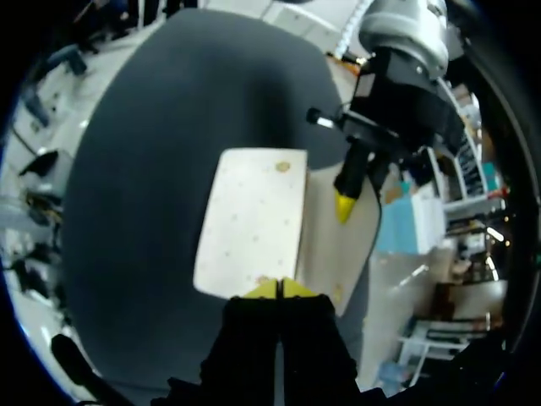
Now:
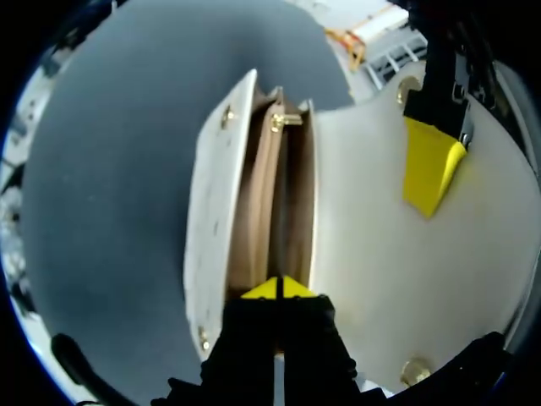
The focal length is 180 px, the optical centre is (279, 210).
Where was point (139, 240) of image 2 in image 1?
[181, 234]
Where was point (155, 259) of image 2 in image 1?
[191, 248]
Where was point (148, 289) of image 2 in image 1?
[181, 270]
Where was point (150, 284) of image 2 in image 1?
[184, 266]
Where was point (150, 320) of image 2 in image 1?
[178, 294]
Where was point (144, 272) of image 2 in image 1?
[181, 257]
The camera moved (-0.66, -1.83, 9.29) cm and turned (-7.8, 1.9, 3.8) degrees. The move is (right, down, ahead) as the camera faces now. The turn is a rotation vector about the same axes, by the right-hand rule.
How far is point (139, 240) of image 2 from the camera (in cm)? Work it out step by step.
In image 1: (181, 234)
Lens distortion: too large to triangulate
Estimated depth ≈ 14.4 cm
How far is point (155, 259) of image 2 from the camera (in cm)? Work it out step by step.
In image 1: (191, 248)
Lens distortion: too large to triangulate
Estimated depth ≈ 15.1 cm
